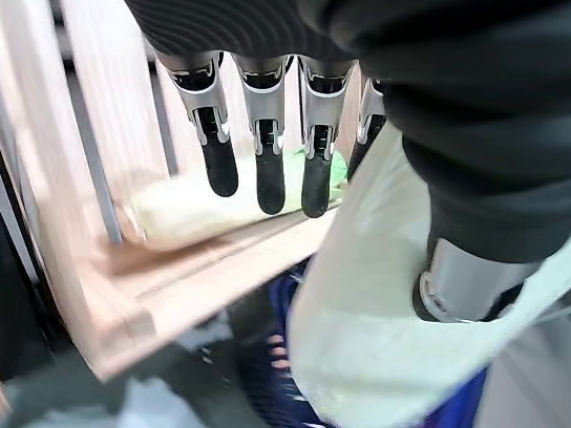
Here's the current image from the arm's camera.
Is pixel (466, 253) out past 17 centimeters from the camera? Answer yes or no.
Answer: no
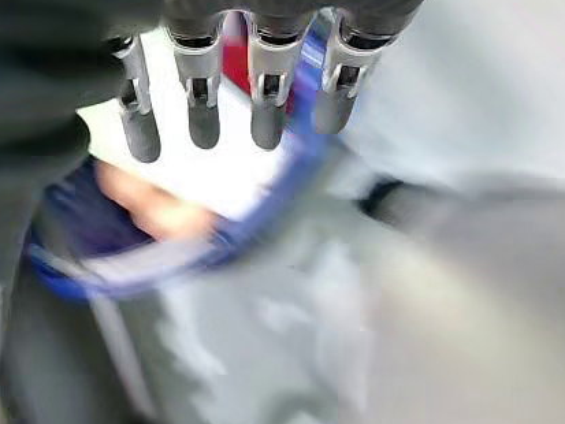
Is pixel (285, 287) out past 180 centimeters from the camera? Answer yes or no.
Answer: no
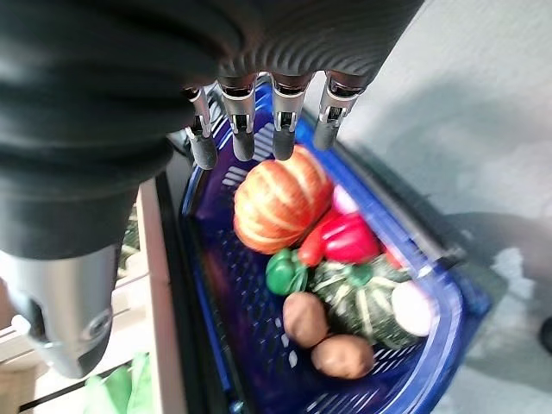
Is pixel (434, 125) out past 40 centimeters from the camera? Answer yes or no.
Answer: yes
